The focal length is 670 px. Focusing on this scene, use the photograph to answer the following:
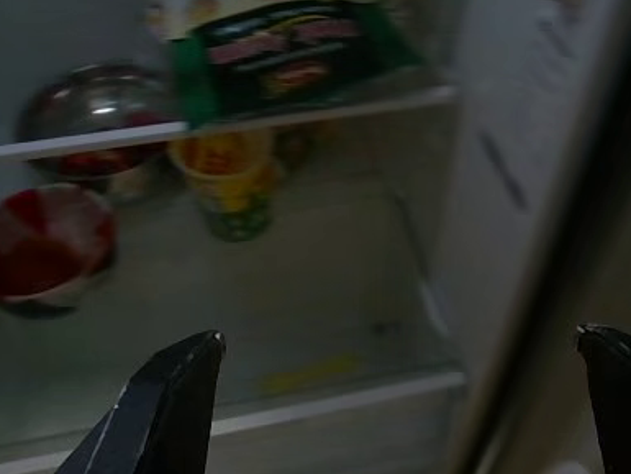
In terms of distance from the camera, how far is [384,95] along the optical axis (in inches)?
16.48

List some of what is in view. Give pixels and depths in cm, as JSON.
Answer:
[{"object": "red-and-white bowl", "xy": [40, 246], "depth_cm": 59.5}, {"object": "yellow cup", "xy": [223, 179], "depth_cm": 54.5}]

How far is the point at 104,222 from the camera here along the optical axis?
57.9 cm

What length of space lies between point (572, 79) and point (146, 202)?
44.9 cm

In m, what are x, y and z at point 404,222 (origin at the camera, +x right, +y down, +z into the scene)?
(0.085, -0.015, 0.626)

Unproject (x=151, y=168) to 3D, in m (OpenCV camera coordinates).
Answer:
(-0.152, -0.065, 0.619)

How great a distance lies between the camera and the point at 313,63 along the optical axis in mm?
422

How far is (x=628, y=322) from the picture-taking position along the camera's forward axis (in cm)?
30.3

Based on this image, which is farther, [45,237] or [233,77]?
[45,237]

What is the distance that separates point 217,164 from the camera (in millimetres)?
553

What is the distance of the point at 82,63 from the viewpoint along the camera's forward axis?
26.24 inches

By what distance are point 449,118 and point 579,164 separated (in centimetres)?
15.6

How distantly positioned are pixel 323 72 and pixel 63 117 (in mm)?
345

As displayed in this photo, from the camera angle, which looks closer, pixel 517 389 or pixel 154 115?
pixel 517 389

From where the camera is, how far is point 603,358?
10.0 cm

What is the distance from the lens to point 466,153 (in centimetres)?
43.5

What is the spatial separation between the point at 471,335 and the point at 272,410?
0.17 metres

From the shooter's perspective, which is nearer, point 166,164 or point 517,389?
point 517,389
